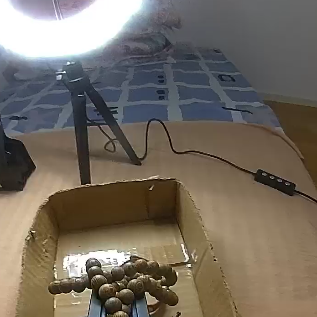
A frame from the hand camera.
What is the depth value of the surface at (155, 23), in inches?
=> approximately 40.4 inches
If you measured straight from the tripod near (81, 135) to the open cardboard box near (38, 244) with a ruler, what would you get, in inches?
=> approximately 7.2 inches
Can you tell how far the open cardboard box near (38, 244) is from the camera, in inches?
=> approximately 10.8 inches
Tell me the distance from the camera to the tripod near (81, 135). Report lengths in inches.
=> approximately 15.9 inches
